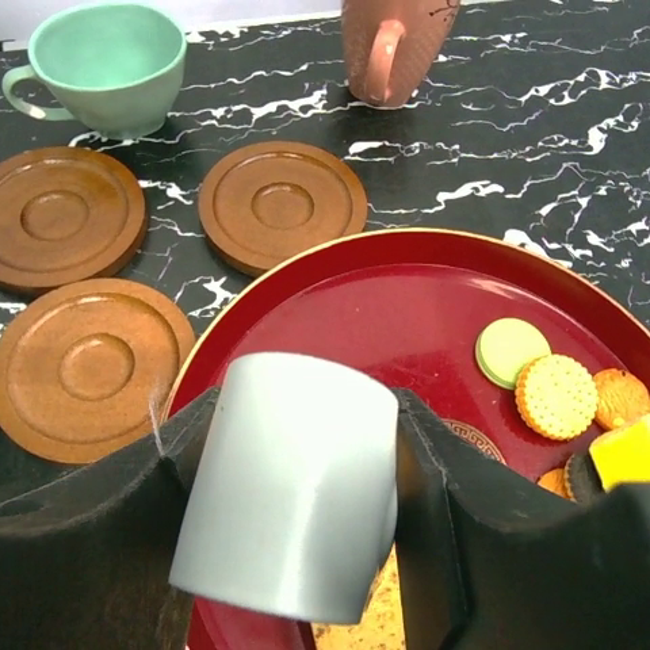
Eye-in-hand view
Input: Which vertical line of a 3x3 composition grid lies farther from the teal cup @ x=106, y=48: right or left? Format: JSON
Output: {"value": "right"}
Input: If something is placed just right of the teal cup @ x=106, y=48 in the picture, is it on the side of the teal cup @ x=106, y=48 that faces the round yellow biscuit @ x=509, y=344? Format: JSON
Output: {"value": "yes"}
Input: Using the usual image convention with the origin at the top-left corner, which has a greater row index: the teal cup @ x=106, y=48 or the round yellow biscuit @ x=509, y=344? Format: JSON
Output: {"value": "the round yellow biscuit"}
